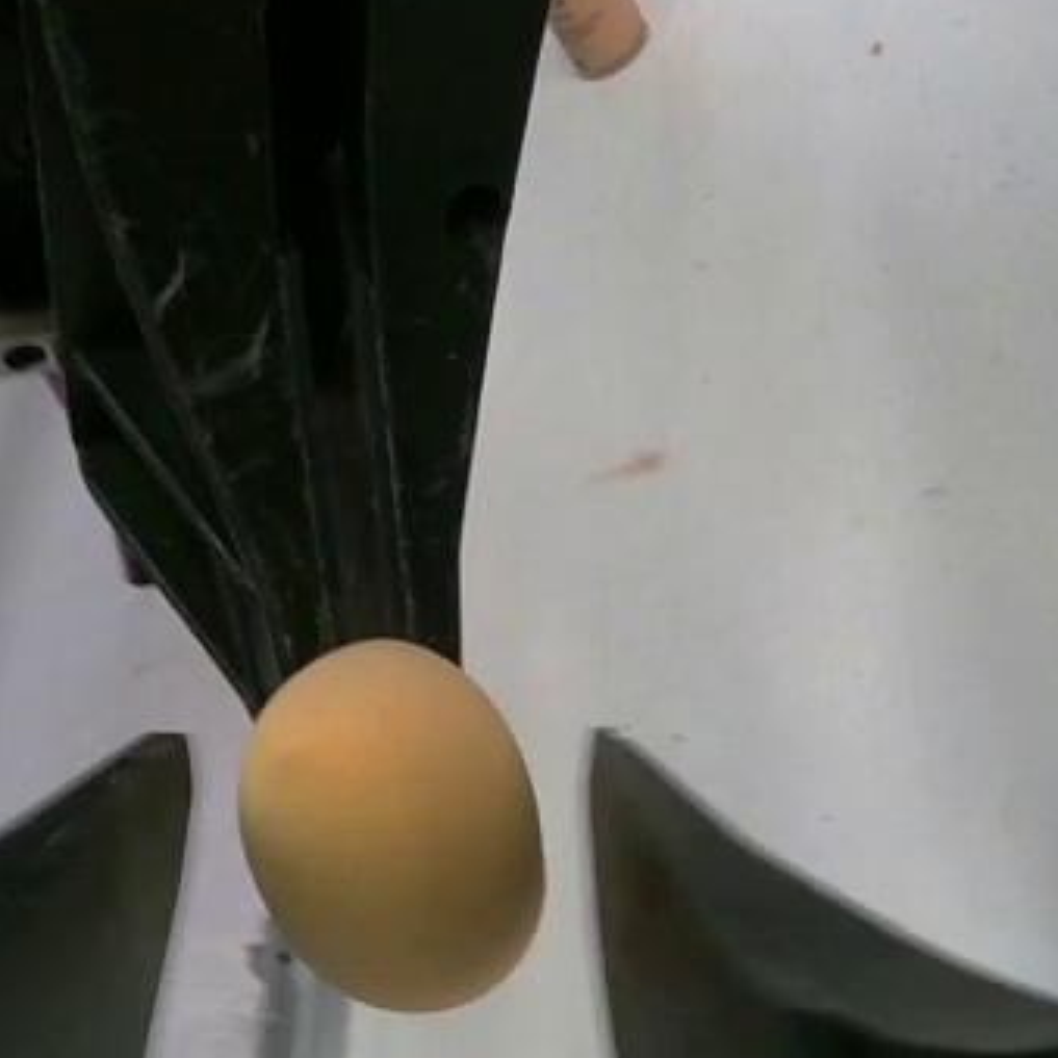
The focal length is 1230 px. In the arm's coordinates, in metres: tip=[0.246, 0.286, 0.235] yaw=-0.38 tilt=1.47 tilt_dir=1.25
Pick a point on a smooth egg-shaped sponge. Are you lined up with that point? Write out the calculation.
Smooth egg-shaped sponge: at (388, 809)
Spot straight below the gripper: (389, 762)
Error right in the image ≈ 0.014 m
Error up in the image ≈ -0.017 m
Image right, in the arm's axes = (cos(yaw), sin(yaw)) = (cos(-0.38), sin(-0.38)) = (0.929, -0.371)
Image up, in the arm's axes = (-sin(yaw), cos(yaw)) = (0.371, 0.929)
Move = error right × image right + error up × image up = 0.014 × (0.929, -0.371) + (-0.017) × (0.371, 0.929) = (0.007, -0.021) m
New position = tip + move = (0.246, 0.286) + (0.007, -0.021) = (0.253, 0.265) m
Length of the move = √(0.007² + (-0.021)²) = 0.022 m
Lined up (within 0.02 m)? 0.022 ≥ 0.02, so no
